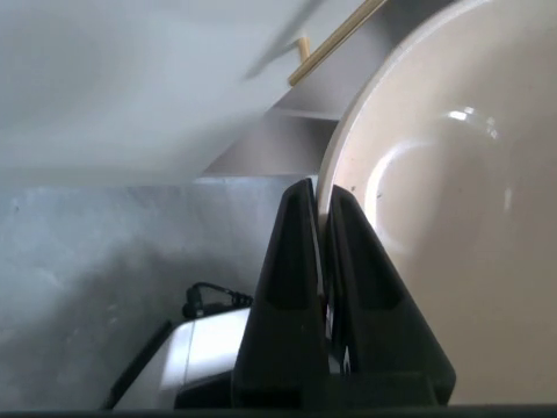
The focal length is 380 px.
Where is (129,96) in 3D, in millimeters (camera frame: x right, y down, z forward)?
(-140, -106, 358)

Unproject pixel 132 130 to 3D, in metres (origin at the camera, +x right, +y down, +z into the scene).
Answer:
(-0.166, -0.090, 0.435)

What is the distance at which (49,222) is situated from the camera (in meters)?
0.686

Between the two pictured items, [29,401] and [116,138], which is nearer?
[116,138]

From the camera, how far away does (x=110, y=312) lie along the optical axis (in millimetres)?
717

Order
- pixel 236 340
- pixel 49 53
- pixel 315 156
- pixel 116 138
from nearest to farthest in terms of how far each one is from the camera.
pixel 49 53, pixel 116 138, pixel 236 340, pixel 315 156

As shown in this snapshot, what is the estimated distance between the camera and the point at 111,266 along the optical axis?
730 mm

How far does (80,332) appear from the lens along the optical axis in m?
0.688

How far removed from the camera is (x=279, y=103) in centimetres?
46.8

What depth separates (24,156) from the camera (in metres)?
0.458

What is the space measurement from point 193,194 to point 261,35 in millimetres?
581

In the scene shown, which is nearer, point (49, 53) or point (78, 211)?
point (49, 53)

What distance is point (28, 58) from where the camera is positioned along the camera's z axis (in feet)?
0.902

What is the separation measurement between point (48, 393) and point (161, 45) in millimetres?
654

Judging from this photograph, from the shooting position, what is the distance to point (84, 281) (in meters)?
0.703

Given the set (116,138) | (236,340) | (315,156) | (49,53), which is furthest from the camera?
(315,156)

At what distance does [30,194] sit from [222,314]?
1.361 feet

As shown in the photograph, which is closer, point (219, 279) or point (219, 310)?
point (219, 310)

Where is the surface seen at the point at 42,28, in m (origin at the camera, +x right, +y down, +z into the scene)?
(-0.153, -0.117, 0.246)

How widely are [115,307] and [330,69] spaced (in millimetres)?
578

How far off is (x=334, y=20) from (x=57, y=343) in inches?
27.25

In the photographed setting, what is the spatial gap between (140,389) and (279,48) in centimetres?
47.3

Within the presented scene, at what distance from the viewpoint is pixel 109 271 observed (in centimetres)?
72.8
